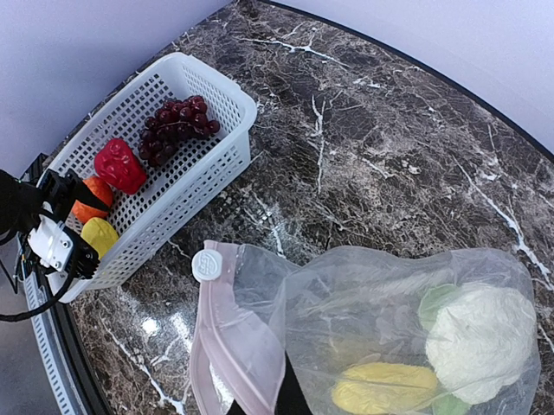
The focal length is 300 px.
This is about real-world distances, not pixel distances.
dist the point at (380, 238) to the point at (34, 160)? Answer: About 87.3 cm.
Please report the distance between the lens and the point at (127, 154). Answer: About 41.7 cm.
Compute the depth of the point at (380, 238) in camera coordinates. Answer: About 32.3 cm.
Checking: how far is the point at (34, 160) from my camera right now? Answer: About 65.0 cm.
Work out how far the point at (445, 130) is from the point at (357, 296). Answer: About 25.3 cm.
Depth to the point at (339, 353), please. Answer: About 29.2 cm.
